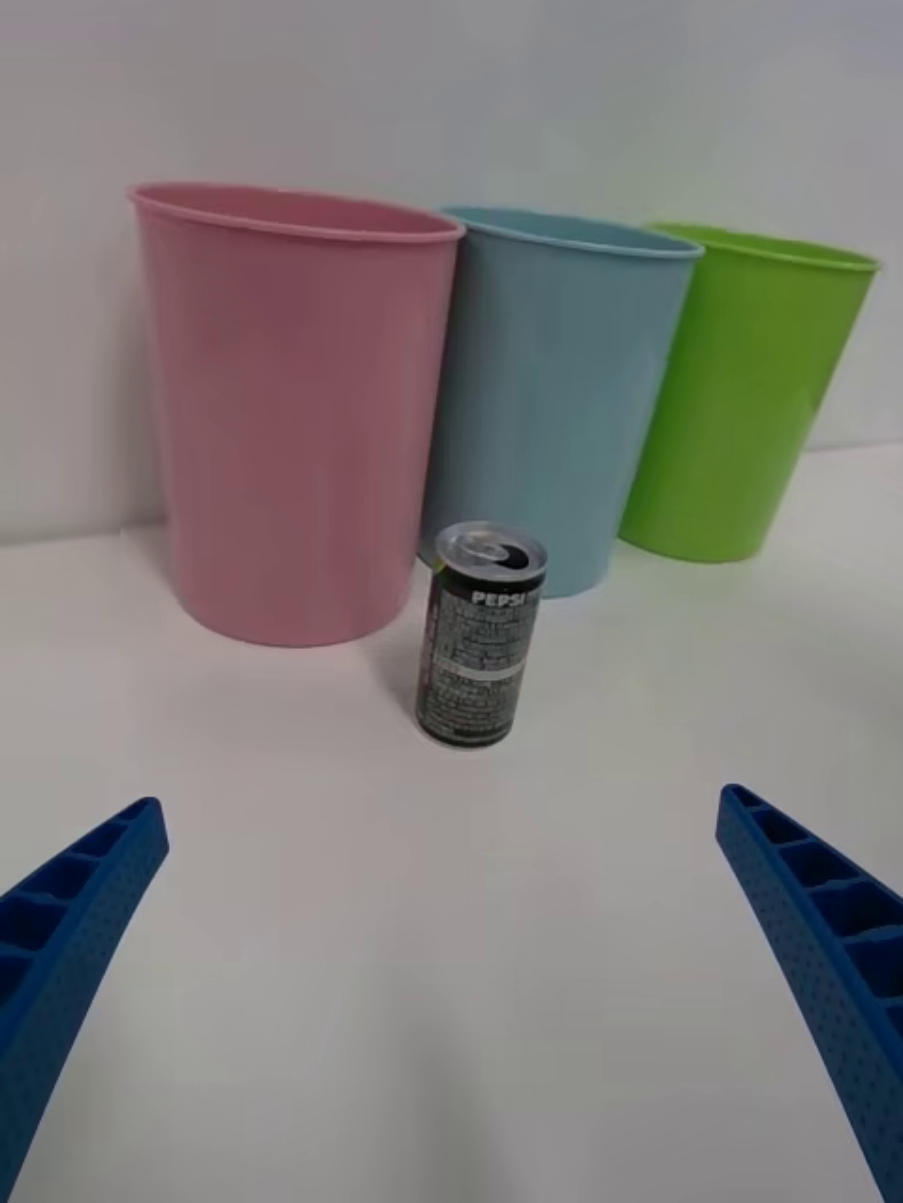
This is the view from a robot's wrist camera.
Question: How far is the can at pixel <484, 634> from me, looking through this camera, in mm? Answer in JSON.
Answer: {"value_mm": 335}

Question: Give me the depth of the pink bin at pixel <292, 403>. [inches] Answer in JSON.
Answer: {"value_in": 13.9}

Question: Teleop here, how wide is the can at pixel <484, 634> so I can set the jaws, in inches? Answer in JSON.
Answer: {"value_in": 1.9}

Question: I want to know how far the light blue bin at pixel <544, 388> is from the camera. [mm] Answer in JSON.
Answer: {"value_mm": 425}

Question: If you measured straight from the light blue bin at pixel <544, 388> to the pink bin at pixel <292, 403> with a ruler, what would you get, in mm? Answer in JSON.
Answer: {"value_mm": 151}

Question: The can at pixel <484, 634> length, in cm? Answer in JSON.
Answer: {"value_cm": 11.0}

